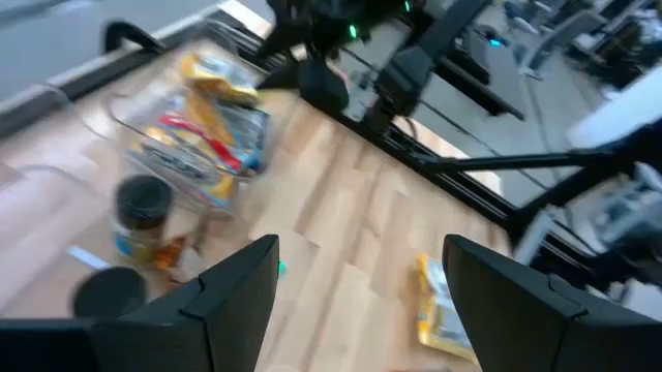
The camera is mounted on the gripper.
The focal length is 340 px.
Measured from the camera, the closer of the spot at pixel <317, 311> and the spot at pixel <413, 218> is the spot at pixel <317, 311>.
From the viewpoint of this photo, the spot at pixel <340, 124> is 65.1 centimetres away.
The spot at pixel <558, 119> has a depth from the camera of 422.2 centimetres.
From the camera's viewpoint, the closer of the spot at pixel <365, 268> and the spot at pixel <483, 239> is the spot at pixel <365, 268>.
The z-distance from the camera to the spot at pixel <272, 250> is 9.4 centimetres.
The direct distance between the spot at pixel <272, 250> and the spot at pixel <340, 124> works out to 57.6 centimetres.
